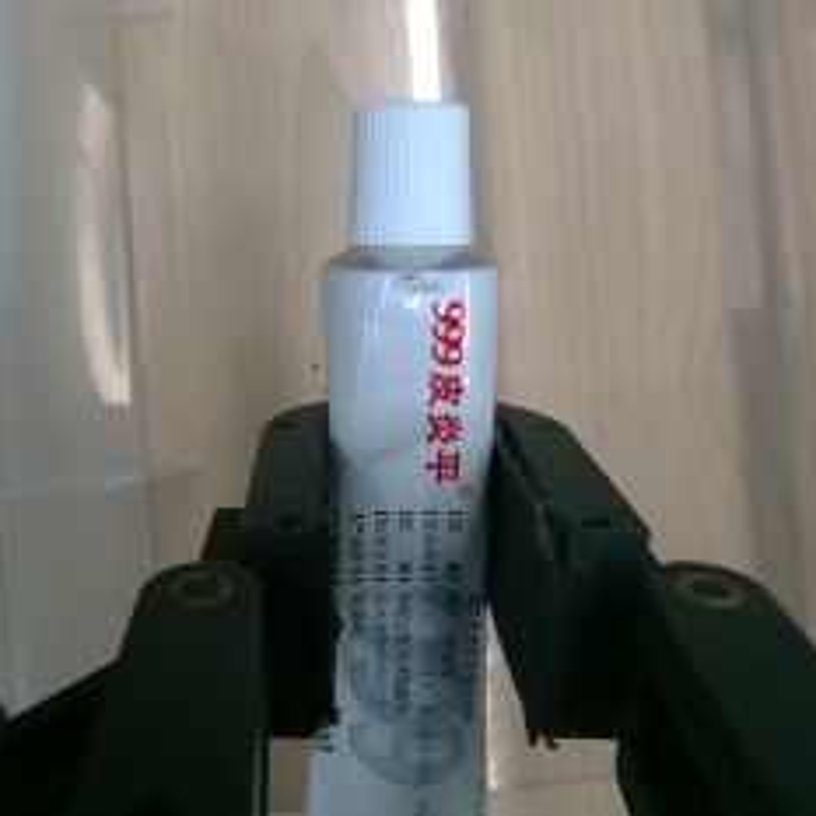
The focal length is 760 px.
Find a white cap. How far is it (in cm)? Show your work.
Position in the image: (411, 138)
Edges: (411, 103), (411, 243)
Span in the image = 243 − 103 = 140 px
Actual span ≈ 1.6 cm
Distance from the camera = focal length × actual span ÷ span in the image = 760 × 1.6 ÷ 140 = 8.7 cm
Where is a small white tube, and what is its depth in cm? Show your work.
Position in the image: (408, 285)
Edges: (341, 470), (489, 473)
Span in the image = √((489 − 341)² + (473 − 470)²) = 148 px
Actual span ≈ 1.8 cm
Distance from the camera = focal length × actual span ÷ span in the image = 760 × 1.8 ÷ 148 = 9.2 cm
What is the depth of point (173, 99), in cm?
20.2
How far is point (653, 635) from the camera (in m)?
0.068
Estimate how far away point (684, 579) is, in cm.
7.2
